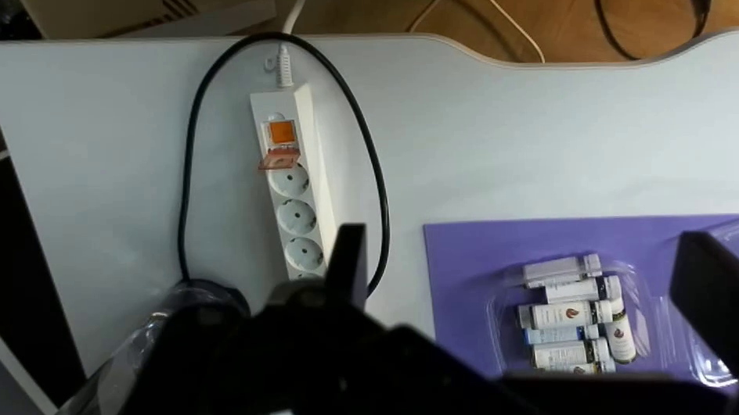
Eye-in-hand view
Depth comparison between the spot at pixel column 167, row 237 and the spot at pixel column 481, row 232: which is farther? the spot at pixel column 167, row 237
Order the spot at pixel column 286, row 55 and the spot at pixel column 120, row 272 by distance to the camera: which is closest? the spot at pixel column 286, row 55
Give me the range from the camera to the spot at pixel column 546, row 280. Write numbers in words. five hundred sixty-nine millimetres
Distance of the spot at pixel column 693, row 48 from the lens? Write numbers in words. four hundred seventy-one millimetres
